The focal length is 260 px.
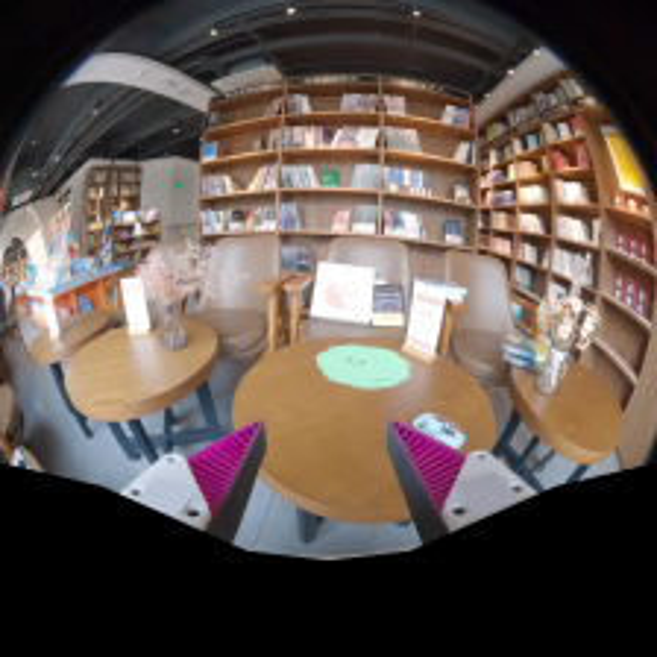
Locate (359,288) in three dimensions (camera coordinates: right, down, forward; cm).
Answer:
(15.5, -19.6, 128.6)

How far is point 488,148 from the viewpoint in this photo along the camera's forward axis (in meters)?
2.691

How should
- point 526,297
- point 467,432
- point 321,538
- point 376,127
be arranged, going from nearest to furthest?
point 467,432 < point 321,538 < point 376,127 < point 526,297

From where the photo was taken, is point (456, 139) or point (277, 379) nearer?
point (277, 379)

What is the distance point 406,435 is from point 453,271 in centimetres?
133.8

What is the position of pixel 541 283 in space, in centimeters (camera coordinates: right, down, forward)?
(256.5, -53.7, 224.8)

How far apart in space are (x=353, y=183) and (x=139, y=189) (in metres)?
5.530

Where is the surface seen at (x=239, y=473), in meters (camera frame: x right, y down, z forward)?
(-0.040, 0.066, 0.097)

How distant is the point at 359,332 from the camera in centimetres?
113.2

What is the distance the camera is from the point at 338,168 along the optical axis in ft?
6.843

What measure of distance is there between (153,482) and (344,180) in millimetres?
2525

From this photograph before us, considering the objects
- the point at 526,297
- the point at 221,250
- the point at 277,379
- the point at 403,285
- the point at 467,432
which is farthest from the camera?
the point at 526,297

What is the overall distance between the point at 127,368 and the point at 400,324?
1.140 m

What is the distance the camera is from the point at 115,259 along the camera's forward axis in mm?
3448

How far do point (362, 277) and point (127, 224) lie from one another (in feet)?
16.834

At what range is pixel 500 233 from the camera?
313.6 centimetres

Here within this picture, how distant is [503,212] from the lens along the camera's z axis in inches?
114.40

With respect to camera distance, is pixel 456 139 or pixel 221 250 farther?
pixel 456 139

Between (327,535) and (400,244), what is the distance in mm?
1400

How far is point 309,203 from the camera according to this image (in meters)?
2.268

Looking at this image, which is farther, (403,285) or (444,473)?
(403,285)

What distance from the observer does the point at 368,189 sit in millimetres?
1902

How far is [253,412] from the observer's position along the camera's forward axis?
485mm
